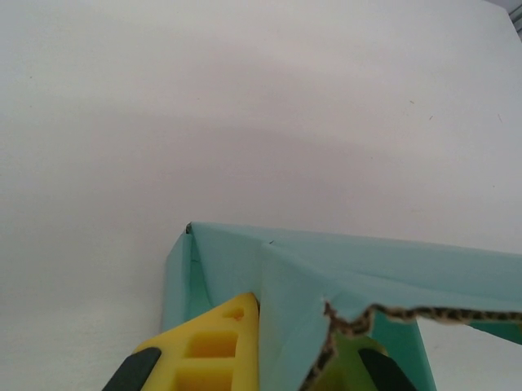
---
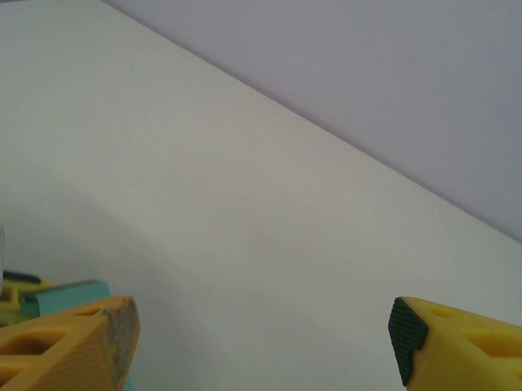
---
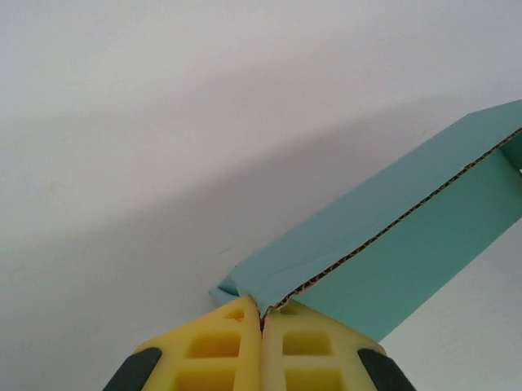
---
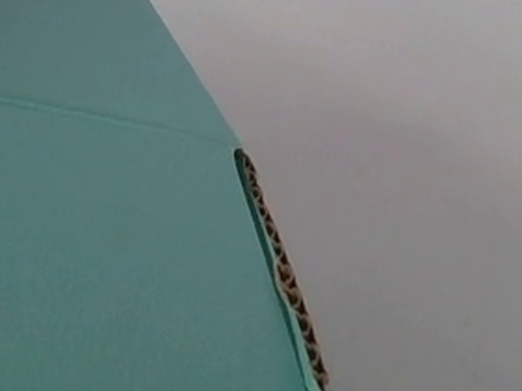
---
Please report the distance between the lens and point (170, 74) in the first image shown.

23.4 centimetres

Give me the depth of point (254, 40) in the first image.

27.9 centimetres

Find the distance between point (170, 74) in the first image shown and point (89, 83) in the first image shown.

5.6 centimetres

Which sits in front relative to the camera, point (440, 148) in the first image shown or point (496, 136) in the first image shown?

Point (440, 148) in the first image shown

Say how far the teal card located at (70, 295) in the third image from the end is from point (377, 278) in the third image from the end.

33.7 centimetres

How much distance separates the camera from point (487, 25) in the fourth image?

37.3 centimetres

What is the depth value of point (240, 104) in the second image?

57.2 centimetres

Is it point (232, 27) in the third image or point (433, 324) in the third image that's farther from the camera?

Point (232, 27) in the third image

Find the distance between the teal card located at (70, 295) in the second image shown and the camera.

19.3 centimetres

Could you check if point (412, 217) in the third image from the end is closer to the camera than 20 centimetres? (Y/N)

N

